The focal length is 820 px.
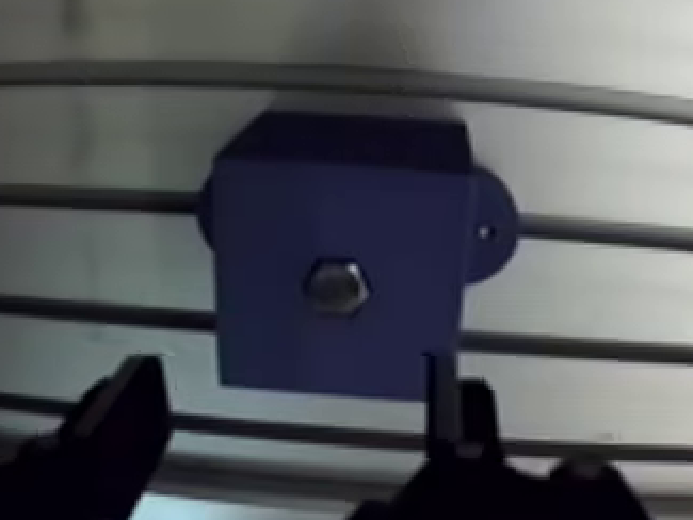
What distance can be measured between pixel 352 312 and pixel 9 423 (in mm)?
214

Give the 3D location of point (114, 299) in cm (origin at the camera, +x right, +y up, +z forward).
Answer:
(-9.7, -1.6, 33.1)

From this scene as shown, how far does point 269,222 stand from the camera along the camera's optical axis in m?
0.237

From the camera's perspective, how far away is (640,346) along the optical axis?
0.321 metres

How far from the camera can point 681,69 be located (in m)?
0.273

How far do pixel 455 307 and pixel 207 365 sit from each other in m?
0.137

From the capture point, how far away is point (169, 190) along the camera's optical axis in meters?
0.311

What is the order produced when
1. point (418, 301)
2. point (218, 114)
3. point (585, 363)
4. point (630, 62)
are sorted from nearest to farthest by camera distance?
point (418, 301) < point (630, 62) < point (218, 114) < point (585, 363)

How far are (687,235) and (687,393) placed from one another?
6.9 centimetres

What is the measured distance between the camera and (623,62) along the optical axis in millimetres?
275

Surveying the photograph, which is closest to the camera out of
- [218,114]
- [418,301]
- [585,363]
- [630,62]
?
[418,301]

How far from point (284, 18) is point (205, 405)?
166 mm

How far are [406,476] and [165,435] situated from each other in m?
0.195

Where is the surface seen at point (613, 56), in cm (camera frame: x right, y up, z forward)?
(9.4, 7.4, 27.5)

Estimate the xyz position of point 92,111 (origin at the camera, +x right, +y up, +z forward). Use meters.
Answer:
(-0.099, 0.057, 0.303)

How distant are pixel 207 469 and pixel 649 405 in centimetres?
19.7

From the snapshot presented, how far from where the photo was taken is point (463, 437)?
0.444 ft

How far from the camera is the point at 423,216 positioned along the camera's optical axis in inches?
9.10

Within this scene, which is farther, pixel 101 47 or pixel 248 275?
pixel 101 47

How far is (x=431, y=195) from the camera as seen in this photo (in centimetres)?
22.9

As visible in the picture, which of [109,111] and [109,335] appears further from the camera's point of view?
[109,335]

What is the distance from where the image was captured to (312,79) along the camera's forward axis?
29.6 cm

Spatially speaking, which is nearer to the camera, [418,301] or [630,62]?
[418,301]
